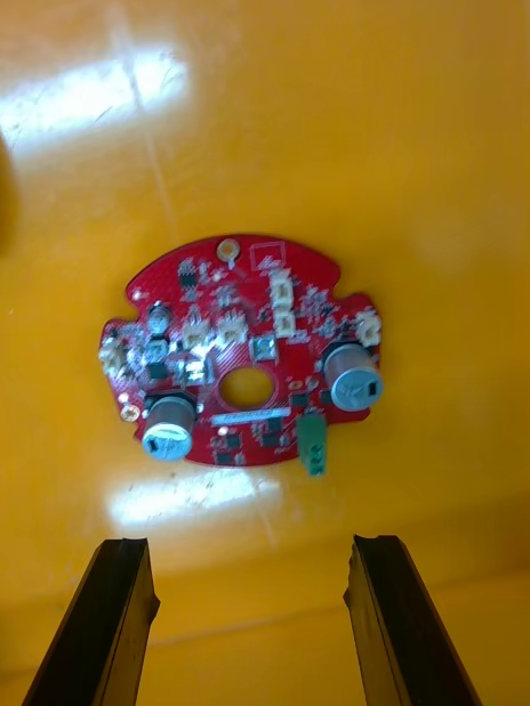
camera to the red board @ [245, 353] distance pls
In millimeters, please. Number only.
148
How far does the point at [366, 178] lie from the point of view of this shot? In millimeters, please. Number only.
139
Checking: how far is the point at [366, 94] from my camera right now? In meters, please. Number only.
0.130
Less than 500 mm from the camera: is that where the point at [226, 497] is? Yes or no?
yes
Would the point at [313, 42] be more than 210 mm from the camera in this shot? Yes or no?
no
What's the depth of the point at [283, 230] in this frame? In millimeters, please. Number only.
143
